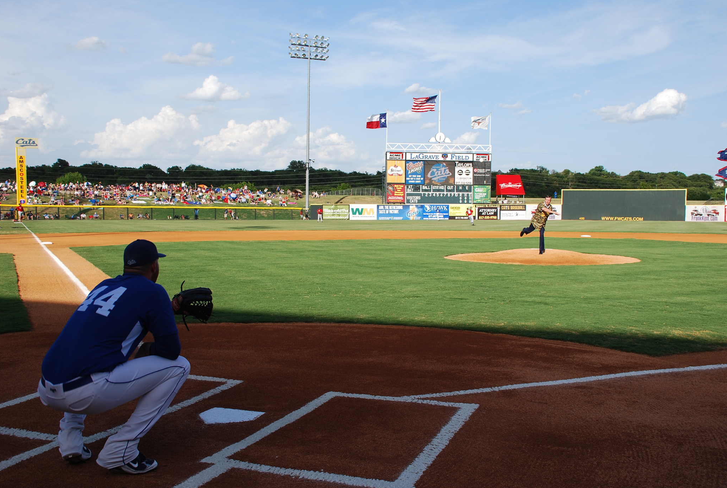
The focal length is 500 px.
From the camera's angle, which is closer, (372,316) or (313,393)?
(313,393)

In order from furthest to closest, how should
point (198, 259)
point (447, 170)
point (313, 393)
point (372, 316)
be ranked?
point (447, 170)
point (198, 259)
point (372, 316)
point (313, 393)

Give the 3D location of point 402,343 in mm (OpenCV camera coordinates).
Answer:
(516, 1300, 6479)

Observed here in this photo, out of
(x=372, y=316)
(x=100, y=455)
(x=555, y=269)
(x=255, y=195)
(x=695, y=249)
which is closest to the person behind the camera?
(x=100, y=455)

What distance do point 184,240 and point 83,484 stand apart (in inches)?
906

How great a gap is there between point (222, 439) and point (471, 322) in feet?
16.0

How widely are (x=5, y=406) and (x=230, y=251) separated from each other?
15.2 meters

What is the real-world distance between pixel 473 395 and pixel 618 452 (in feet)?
4.42

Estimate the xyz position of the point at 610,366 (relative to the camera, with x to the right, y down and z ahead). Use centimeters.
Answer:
(270, 134, 542)

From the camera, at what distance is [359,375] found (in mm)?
5167

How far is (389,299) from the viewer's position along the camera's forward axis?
31.3 feet

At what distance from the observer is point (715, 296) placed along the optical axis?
9729mm

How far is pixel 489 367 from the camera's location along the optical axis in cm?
538

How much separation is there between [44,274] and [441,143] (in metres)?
49.6

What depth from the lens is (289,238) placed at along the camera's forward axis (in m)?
26.9

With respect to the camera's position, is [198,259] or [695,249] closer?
[198,259]

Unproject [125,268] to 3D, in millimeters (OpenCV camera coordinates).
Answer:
(-1561, 158, 3259)

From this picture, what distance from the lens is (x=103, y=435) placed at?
148 inches

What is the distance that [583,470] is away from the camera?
3149 millimetres

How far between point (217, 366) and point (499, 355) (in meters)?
3.25

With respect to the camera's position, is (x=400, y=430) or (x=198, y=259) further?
(x=198, y=259)

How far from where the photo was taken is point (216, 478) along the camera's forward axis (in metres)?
3.05

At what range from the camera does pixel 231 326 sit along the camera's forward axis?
7490 millimetres
